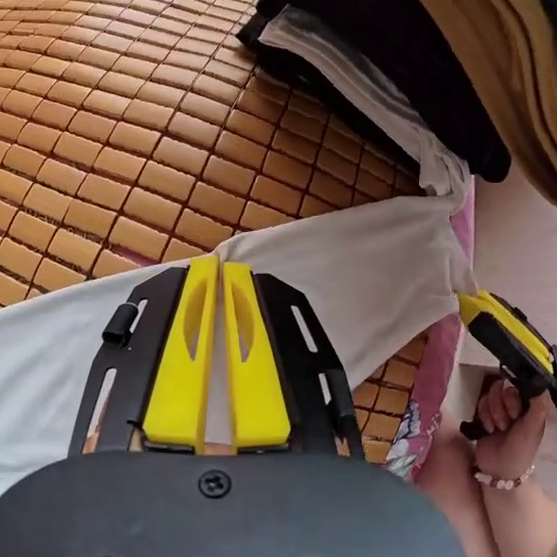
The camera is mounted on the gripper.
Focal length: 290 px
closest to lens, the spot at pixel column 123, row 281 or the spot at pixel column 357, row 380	spot at pixel column 123, row 281
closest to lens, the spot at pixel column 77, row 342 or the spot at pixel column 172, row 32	spot at pixel column 77, row 342
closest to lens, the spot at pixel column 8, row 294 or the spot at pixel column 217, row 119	spot at pixel column 8, row 294
